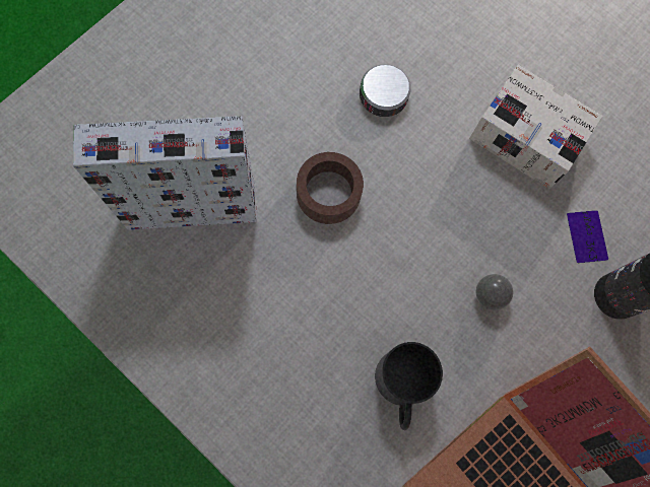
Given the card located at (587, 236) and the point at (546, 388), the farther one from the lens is the card located at (587, 236).
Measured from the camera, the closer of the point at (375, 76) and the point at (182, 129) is the point at (182, 129).
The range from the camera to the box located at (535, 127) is one thousand sixty-six millimetres.
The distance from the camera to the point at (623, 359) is one thousand fifty-seven millimetres.
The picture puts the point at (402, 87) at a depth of one thousand one hundred twenty-eight millimetres.
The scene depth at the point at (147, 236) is one thousand seventy-nine millimetres.
